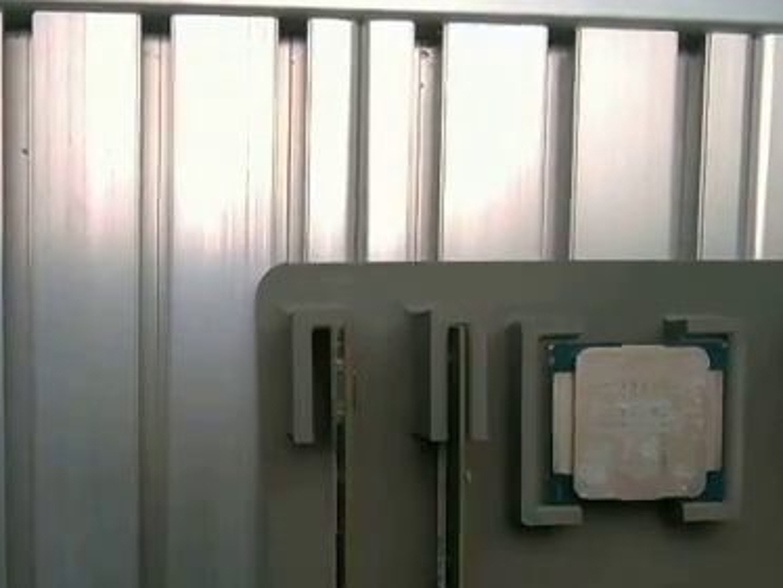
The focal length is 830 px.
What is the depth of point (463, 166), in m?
0.244
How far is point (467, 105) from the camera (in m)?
0.244
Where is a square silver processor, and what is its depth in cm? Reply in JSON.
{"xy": [637, 411], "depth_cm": 23.0}
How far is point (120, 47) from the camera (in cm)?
23.8
